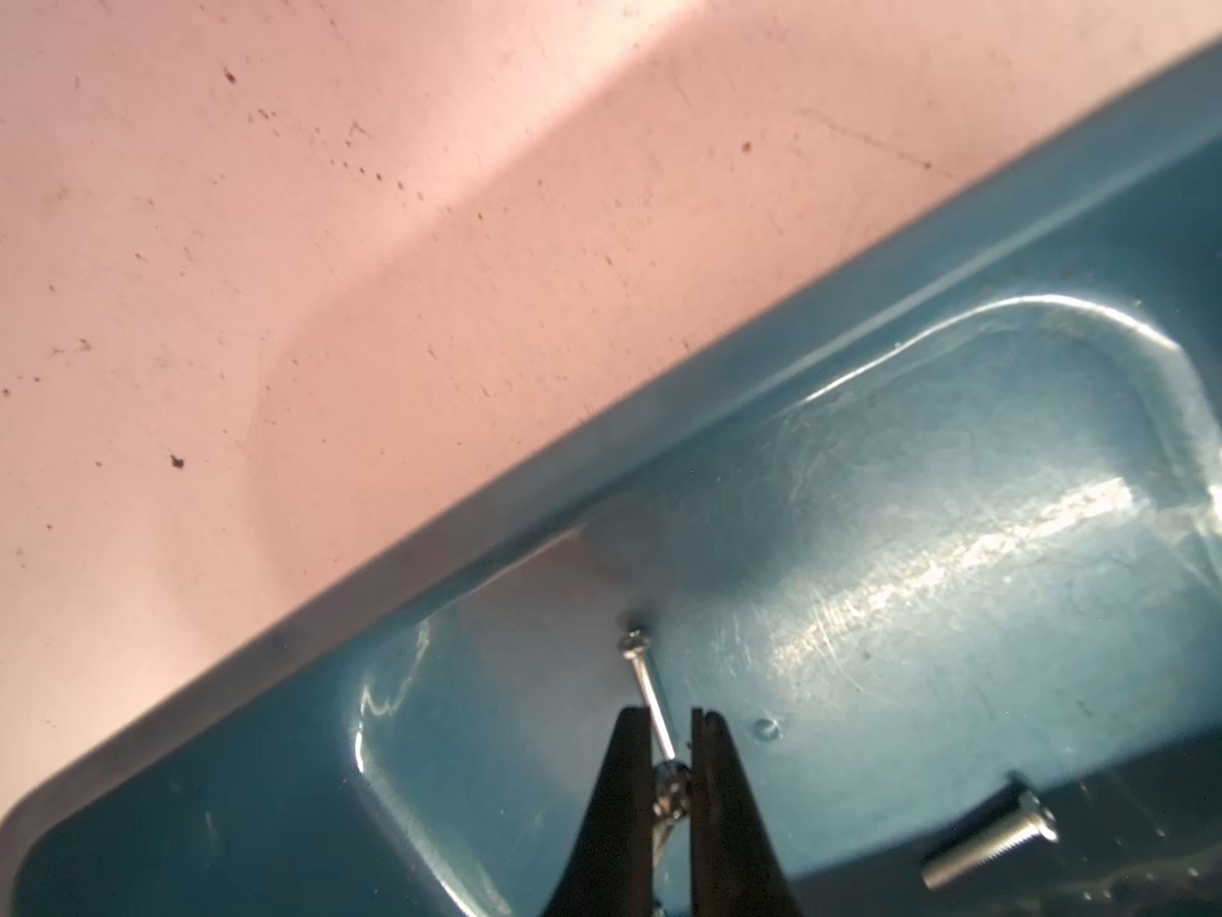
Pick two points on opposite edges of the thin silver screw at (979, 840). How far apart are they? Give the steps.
True span: about 3.2 cm
Edge pixels: (924, 863), (1050, 812)
Apparent span = sqrt((1050 - 924)^2 + (863 - 812)^2) = 136 px
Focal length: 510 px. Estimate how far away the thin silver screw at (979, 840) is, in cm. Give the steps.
Distance from the camera = focal length * true span / apparent span = 510 * 3.2 / 136 = 12.0 cm
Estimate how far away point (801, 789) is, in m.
0.131
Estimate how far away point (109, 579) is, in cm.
15.0
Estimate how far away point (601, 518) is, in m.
0.121
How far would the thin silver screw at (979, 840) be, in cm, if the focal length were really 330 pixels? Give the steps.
Distance from the camera = focal length * true span / apparent span = 330 * 3.2 / 136 = 7.8 cm
